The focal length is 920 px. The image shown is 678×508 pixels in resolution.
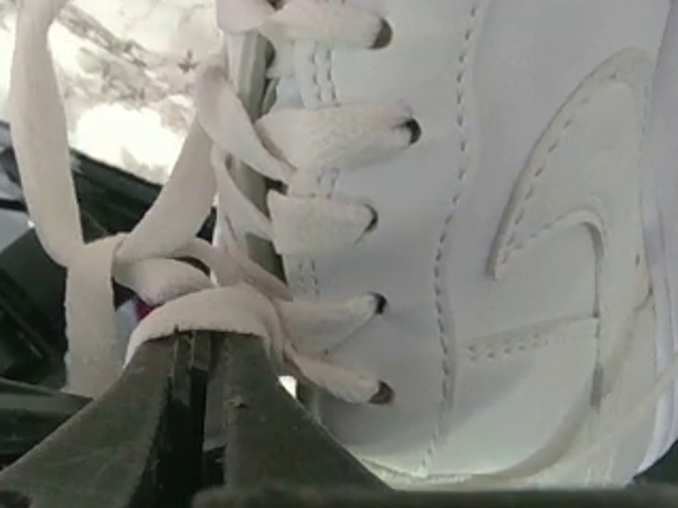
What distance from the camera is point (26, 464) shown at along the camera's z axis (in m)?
0.084

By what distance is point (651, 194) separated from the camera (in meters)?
0.161

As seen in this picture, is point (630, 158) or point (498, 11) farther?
point (630, 158)

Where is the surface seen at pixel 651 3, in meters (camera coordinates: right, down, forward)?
(0.043, -0.035, 0.129)

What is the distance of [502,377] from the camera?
14.1 cm

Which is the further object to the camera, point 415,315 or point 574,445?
point 574,445

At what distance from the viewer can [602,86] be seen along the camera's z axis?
0.425 ft

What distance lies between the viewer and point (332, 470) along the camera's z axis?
8.4 centimetres

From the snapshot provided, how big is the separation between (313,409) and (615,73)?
63 millimetres

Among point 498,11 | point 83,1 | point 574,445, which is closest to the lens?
point 498,11

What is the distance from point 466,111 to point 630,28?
2.9 centimetres

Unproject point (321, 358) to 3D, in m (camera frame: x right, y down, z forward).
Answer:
(-0.003, 0.015, 0.132)

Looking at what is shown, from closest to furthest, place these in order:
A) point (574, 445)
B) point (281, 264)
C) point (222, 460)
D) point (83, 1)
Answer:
point (222, 460)
point (281, 264)
point (574, 445)
point (83, 1)

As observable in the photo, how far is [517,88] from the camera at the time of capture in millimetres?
120

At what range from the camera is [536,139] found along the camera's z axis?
12.5 centimetres

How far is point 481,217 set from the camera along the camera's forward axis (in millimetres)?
126

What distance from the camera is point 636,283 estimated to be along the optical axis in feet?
0.535

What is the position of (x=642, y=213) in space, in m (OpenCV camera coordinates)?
(0.049, -0.007, 0.156)

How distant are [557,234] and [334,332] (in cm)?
3.5

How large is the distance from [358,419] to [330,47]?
5.4 centimetres

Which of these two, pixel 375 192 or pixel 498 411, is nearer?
pixel 375 192

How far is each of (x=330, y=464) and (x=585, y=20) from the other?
0.069 metres
